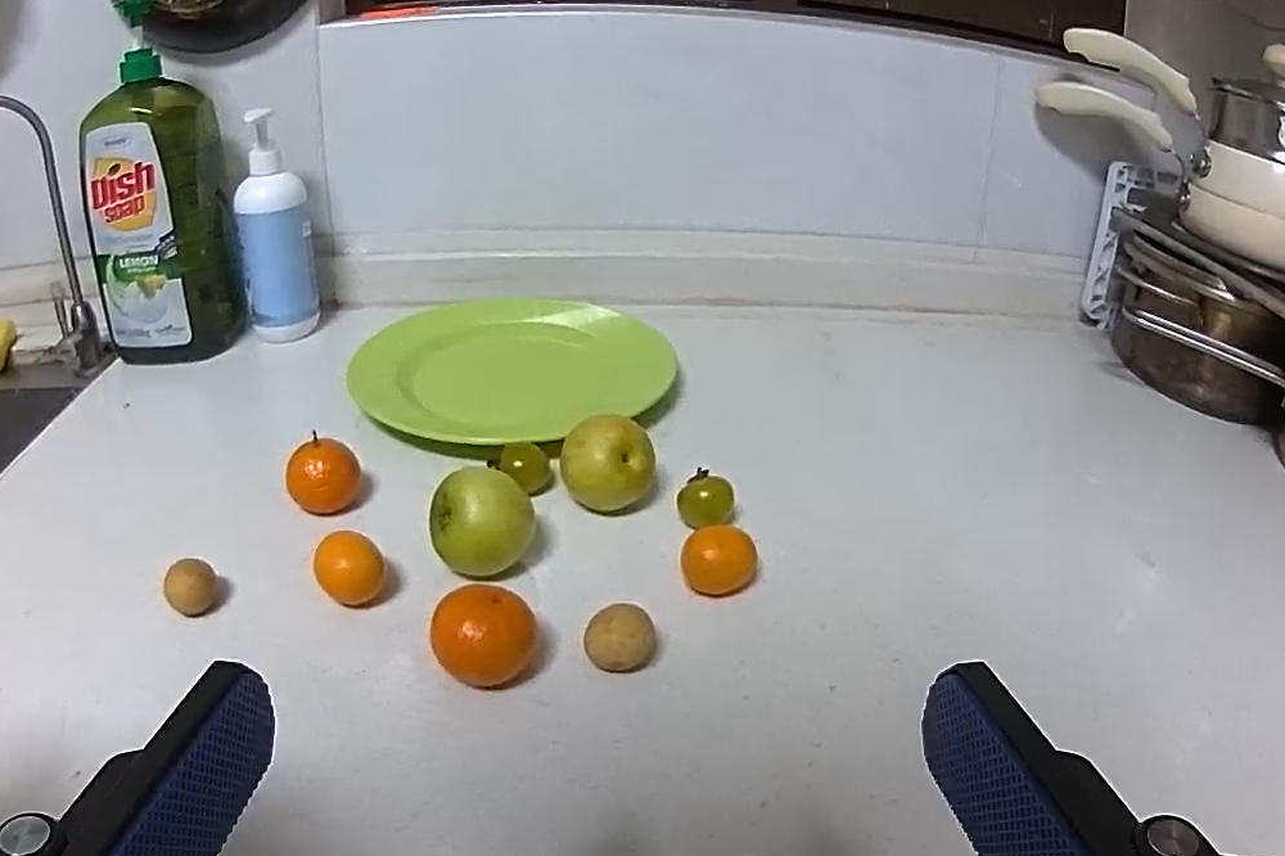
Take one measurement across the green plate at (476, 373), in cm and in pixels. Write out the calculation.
True span ≈ 21.9 cm
Edge pixels: (348, 372), (676, 372)
Apparent span = 676 - 348 = 328 px
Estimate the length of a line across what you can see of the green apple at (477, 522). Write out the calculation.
True span ≈ 4.8 cm
Edge pixels: (429, 522), (533, 522)
Apparent span = 533 - 429 = 104 px
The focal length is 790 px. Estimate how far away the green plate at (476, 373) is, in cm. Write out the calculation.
Depth = focal length × true span / apparent span = 790 × 21.9 / 328 = 52.7 cm
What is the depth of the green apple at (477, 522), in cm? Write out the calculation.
Depth = focal length × true span / apparent span = 790 × 4.8 / 104 = 36.5 cm
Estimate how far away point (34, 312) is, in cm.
65.5
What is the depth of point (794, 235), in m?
0.67
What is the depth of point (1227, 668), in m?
0.29
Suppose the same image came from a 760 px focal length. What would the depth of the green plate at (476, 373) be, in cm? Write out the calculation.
Depth = focal length × true span / apparent span = 760 × 21.9 / 328 = 50.7 cm
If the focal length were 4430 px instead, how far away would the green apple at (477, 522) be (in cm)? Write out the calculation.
Depth = focal length × true span / apparent span = 4430 × 4.8 / 104 = 204.5 cm
